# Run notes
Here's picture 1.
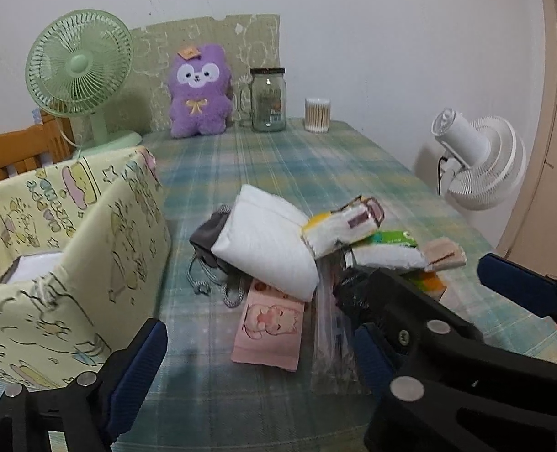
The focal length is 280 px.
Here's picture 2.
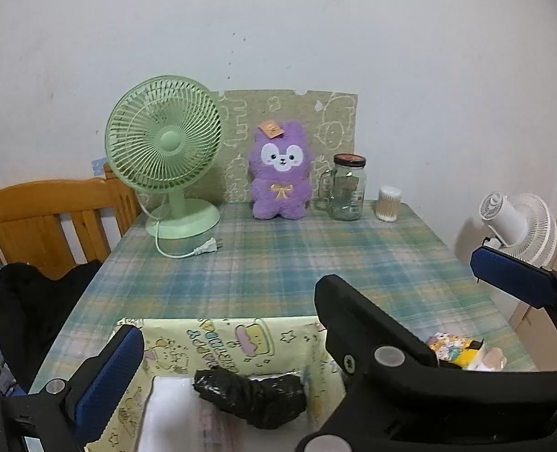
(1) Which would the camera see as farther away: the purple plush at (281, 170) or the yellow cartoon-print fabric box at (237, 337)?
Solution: purple plush
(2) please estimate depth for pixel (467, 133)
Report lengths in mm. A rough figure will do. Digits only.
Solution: 662
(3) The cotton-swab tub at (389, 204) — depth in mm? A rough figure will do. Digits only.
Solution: 615
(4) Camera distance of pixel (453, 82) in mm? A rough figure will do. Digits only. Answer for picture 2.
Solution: 593
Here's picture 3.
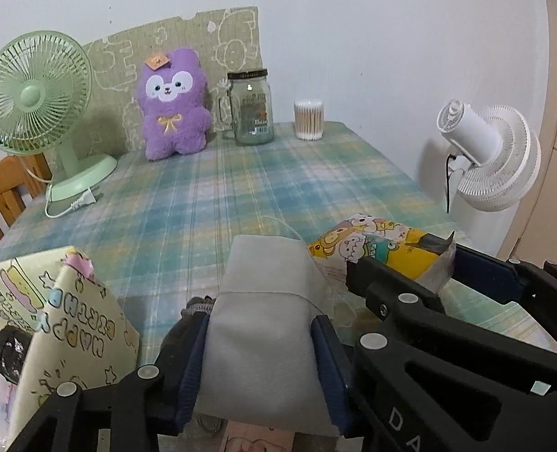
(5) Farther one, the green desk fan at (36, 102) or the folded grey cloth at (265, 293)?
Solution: green desk fan
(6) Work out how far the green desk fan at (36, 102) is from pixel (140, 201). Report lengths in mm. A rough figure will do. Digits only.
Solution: 249
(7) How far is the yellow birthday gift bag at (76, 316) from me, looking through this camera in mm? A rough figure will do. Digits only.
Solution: 112
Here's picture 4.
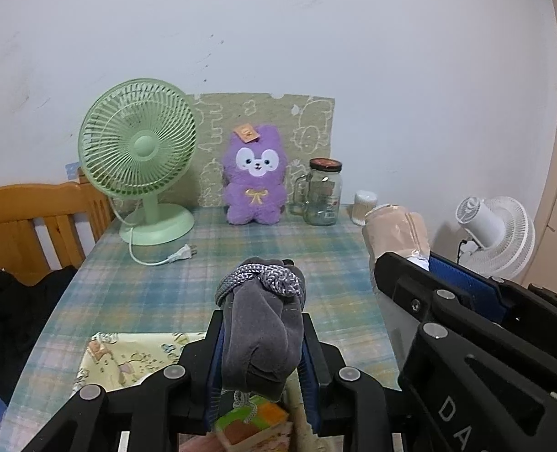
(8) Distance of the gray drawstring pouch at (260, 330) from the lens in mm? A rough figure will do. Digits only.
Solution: 89
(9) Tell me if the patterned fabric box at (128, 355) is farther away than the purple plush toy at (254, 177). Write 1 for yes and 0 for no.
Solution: 0
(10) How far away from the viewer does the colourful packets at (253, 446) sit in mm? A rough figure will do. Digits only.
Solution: 172
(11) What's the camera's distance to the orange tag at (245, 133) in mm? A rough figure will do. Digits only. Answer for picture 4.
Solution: 595
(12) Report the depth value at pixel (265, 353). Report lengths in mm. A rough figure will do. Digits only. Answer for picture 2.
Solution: 246
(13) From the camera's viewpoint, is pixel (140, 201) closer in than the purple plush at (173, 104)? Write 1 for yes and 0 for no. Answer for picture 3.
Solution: 1
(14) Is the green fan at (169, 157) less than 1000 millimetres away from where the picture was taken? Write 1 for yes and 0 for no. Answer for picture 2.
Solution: 1
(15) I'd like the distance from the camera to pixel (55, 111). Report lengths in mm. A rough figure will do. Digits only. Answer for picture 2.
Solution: 531
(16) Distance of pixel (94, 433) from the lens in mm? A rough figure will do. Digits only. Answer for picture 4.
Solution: 40
